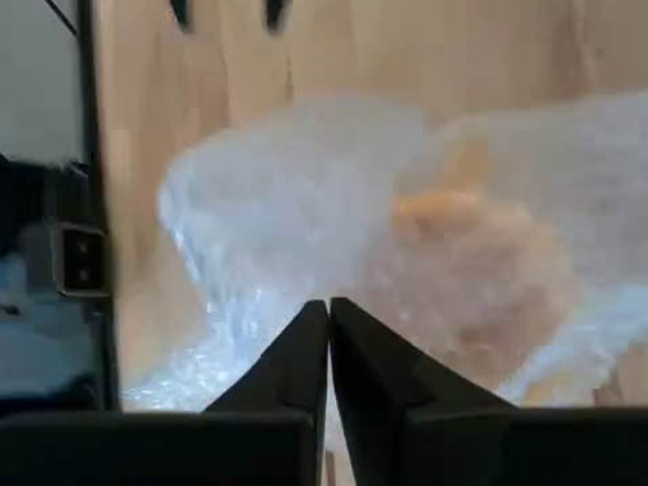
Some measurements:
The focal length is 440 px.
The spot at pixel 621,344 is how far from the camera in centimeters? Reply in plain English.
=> Relative to the camera, the spot at pixel 621,344 sits at a depth of 24.1cm.
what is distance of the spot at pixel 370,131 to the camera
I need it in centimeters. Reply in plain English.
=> From the viewpoint of this photo, the spot at pixel 370,131 is 27.2cm away.
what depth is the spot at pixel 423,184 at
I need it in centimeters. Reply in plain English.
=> The spot at pixel 423,184 is at a depth of 26.4cm.
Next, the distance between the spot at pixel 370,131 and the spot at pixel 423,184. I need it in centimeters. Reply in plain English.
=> The estimated distance from the spot at pixel 423,184 to the spot at pixel 370,131 is 4.6cm.
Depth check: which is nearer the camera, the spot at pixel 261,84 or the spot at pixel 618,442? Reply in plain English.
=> Between the spot at pixel 261,84 and the spot at pixel 618,442, the one closer to the camera is the spot at pixel 618,442.
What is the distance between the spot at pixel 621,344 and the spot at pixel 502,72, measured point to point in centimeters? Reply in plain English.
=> The real-world distance between the spot at pixel 621,344 and the spot at pixel 502,72 is approximately 16.4cm.
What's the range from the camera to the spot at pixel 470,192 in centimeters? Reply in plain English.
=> The scene depth at the spot at pixel 470,192 is 26.0cm.
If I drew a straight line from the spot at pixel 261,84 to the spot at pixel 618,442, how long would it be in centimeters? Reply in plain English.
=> A string stretched from the spot at pixel 261,84 to the spot at pixel 618,442 would measure 28.3cm.
